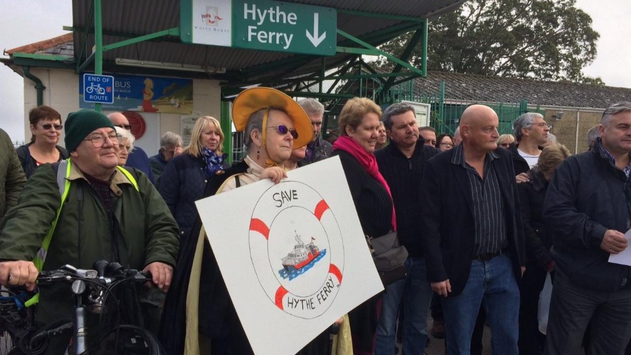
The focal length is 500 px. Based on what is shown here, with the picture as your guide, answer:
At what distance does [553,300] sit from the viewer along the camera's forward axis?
346cm

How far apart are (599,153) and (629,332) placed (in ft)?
3.81

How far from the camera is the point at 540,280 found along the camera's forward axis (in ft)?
13.6

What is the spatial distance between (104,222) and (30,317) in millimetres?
573

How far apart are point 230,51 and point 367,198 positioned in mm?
8583

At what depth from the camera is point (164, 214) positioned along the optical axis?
2508 mm

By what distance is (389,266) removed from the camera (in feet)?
9.47

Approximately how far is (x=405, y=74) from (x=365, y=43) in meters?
1.64

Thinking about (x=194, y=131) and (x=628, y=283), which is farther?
(x=194, y=131)

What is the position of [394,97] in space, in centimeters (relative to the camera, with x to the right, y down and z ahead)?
(189, -193, 1197)

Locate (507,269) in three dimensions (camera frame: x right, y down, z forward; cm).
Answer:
(126, 60, 327)

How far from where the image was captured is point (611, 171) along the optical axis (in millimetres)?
3227

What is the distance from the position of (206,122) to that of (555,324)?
327cm

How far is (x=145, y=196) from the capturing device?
2.52 meters

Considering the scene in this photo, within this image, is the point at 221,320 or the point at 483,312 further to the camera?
the point at 483,312

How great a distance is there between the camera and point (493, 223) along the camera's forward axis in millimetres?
3184

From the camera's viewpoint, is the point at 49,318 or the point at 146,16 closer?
the point at 49,318

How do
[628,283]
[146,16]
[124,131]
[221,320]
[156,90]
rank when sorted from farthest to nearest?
[156,90] → [146,16] → [124,131] → [628,283] → [221,320]

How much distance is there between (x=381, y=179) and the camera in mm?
3193

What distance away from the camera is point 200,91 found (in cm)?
1245

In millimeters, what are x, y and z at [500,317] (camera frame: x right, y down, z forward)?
(1214, 919, 3273)

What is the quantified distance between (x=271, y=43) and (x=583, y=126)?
1800cm

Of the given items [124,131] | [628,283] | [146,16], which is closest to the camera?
[628,283]
